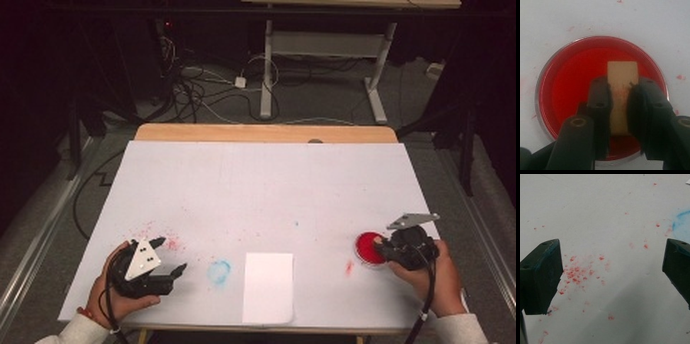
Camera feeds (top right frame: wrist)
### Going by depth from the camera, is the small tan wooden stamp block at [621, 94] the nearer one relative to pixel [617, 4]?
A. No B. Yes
B

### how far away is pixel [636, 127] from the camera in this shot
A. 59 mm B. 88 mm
B

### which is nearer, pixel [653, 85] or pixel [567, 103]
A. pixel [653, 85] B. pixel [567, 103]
A

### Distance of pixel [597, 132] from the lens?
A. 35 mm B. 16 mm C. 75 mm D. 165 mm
C

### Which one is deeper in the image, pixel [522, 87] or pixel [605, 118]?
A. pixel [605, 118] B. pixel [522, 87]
B

